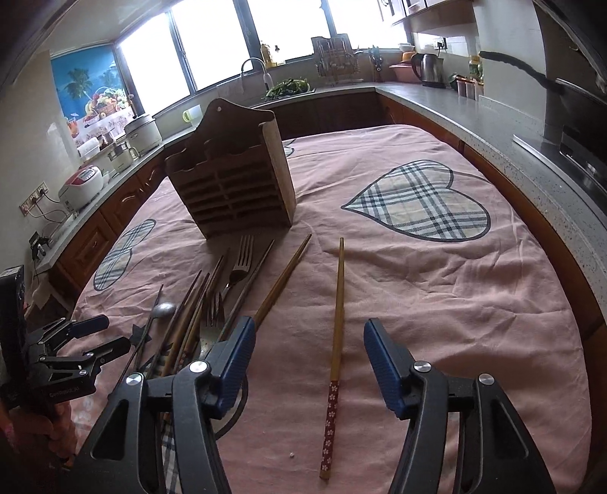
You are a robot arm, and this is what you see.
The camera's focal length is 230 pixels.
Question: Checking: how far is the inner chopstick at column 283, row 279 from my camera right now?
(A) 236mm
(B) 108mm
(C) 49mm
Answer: A

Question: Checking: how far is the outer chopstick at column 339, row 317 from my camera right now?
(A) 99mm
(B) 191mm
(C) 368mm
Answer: B

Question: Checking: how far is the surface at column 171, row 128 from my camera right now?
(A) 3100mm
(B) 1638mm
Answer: B

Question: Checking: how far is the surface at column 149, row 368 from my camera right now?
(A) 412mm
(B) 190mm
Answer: B

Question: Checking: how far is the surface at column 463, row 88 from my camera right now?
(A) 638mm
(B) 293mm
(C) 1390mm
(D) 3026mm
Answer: A

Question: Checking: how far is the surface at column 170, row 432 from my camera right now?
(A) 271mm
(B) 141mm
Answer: B

